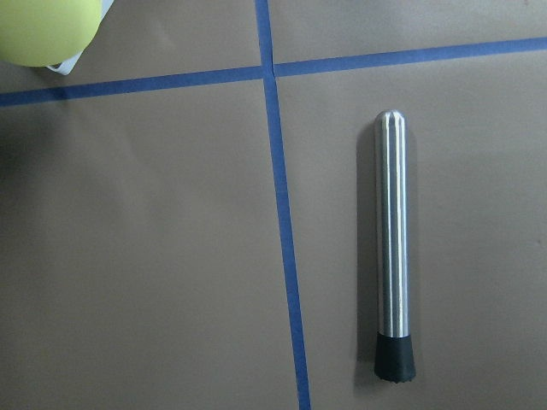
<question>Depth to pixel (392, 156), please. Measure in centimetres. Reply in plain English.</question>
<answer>Seen from the camera, pixel (392, 156) lies at a depth of 30.0 cm.</answer>
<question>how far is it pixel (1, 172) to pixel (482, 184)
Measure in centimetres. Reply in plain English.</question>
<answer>The vector from pixel (1, 172) to pixel (482, 184) has a length of 38.0 cm.</answer>
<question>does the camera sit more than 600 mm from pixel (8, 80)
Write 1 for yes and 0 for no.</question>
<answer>0</answer>
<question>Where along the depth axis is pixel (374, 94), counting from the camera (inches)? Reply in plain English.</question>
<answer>Pixel (374, 94) is at a depth of 12.2 in.</answer>
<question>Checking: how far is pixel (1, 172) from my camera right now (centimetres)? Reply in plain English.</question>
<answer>In camera coordinates, pixel (1, 172) has a depth of 30.7 cm.</answer>
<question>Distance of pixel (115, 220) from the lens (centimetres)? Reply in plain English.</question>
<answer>The range from the camera to pixel (115, 220) is 31.4 cm.</answer>
